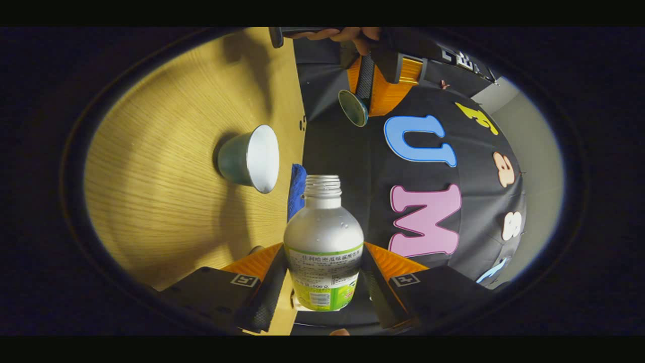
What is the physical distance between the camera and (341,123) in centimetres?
59.9

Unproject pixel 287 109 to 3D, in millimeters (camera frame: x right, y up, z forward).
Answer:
(-97, 235, 377)

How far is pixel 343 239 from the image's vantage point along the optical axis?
0.105 metres

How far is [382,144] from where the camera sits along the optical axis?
21.37 inches

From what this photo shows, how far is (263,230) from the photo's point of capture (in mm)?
265

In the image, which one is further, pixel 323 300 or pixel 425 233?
pixel 425 233

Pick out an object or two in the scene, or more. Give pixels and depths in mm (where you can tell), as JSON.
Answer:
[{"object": "lid", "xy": [352, 107], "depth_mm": 148}, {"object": "uncapped water bottle", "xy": [324, 227]}, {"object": "open teacup", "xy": [249, 157]}]

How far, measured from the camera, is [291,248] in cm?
11.0

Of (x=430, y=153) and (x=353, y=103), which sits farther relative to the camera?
(x=430, y=153)

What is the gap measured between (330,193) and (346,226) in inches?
1.16

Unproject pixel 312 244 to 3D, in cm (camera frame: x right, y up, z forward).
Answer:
(-0.7, -4.6, 10.3)

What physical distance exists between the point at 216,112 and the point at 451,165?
715 millimetres

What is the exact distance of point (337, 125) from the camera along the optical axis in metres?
0.604

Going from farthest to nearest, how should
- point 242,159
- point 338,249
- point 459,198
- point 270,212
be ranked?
point 459,198, point 270,212, point 242,159, point 338,249

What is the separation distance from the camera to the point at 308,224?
4.32 inches

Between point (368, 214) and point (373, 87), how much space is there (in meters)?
0.482

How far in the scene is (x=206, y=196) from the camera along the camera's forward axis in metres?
0.125

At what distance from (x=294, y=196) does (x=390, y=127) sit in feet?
1.481
